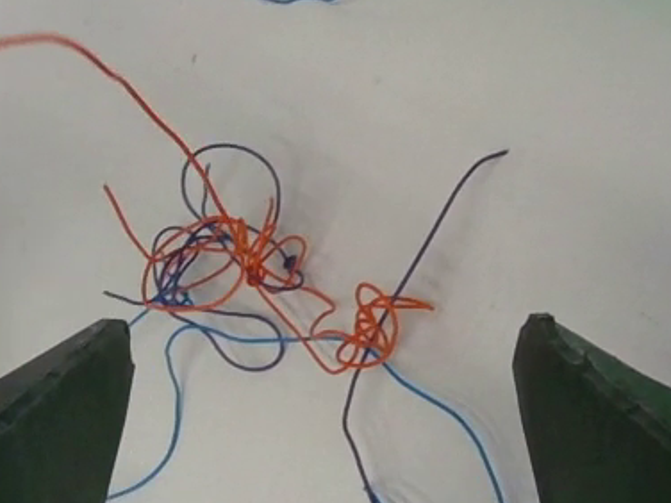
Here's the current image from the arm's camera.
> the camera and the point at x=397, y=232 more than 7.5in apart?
Yes
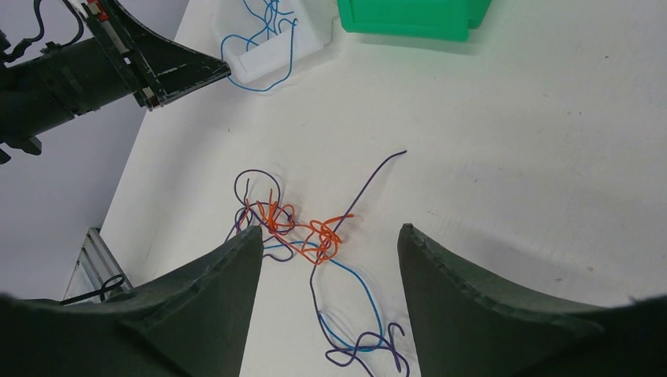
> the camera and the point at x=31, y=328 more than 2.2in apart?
No
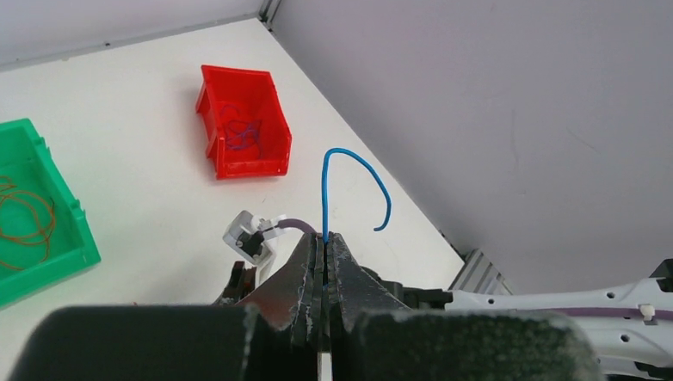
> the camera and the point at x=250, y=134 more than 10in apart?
Yes
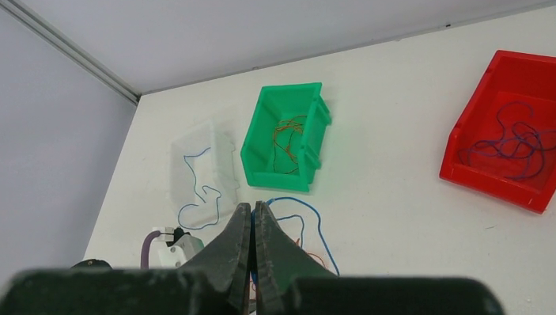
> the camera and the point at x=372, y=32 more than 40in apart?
No
